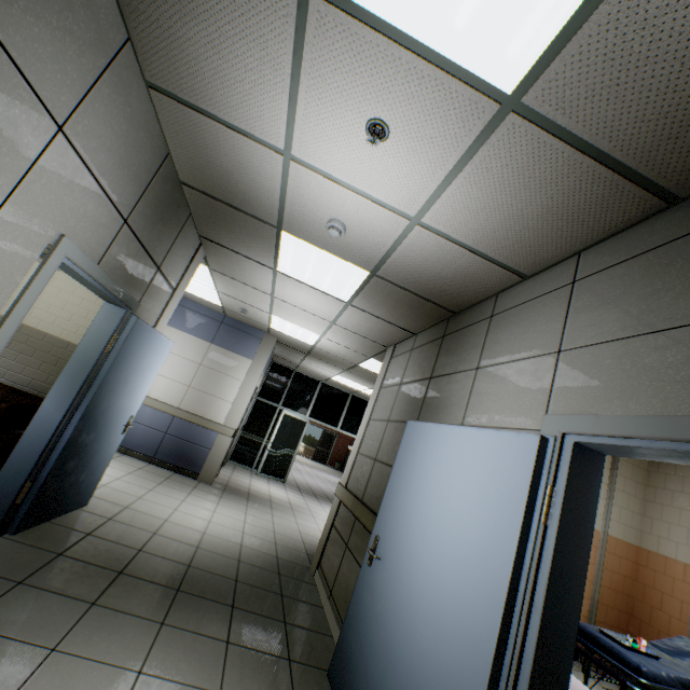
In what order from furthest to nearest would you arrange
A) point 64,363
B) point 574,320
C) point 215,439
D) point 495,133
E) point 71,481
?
point 215,439 > point 64,363 > point 71,481 > point 574,320 > point 495,133

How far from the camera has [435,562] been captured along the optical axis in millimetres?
2096

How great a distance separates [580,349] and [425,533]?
149 centimetres

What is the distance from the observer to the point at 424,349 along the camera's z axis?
4105 millimetres

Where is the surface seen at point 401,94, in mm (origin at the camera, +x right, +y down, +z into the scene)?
(278, -1232, 1696)

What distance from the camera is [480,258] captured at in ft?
8.64

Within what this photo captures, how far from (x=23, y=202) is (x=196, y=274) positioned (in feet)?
12.8

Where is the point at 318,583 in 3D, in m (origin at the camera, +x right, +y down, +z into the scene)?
(-0.32, 2.87, 4.14)

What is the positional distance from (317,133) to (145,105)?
1256 mm

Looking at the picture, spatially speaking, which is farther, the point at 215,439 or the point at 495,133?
the point at 215,439

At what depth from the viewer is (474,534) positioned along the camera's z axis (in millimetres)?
1912

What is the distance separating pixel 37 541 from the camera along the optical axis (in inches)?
114

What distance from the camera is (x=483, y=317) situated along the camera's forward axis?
122 inches

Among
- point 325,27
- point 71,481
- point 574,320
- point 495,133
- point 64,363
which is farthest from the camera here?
point 64,363

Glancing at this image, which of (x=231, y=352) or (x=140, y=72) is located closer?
(x=140, y=72)

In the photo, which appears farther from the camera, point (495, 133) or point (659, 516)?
point (659, 516)

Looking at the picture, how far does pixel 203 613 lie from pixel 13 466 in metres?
1.97

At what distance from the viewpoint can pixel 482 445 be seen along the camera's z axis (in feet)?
7.05

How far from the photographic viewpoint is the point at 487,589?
66.9 inches

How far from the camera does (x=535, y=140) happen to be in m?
1.67

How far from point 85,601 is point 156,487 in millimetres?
3220

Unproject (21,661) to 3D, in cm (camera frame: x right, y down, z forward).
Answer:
(-173, 169, 184)

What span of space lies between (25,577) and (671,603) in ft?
25.3
